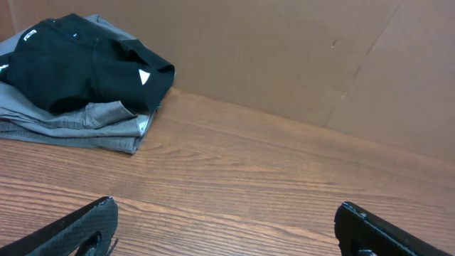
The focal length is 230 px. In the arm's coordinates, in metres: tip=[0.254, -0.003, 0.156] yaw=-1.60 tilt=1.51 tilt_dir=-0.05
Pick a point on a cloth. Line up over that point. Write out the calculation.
Cloth: at (75, 67)
Spot straight below the gripper: below the picture
Offset right in the picture ≈ -0.209 m
Offset up in the picture ≈ 0.263 m
Picture right, in the arm's axes = (cos(yaw), sin(yaw)) = (cos(-1.60), sin(-1.60)) = (-0.029, -1.000)
Picture up, in the arm's axes = (-sin(yaw), cos(yaw)) = (1.000, -0.029)
Move = offset right × picture right + offset up × picture up = -0.209 × (-0.029, -1.000) + 0.263 × (1.000, -0.029) = (0.269, 0.201) m
Target = tip + move = (0.254, -0.003) + (0.269, 0.201) = (0.523, 0.198) m
Length of the move = √(0.269² + 0.201²) = 0.336 m
Lined up before the move (within 0.02 m)? 0.336 ≥ 0.02, so no
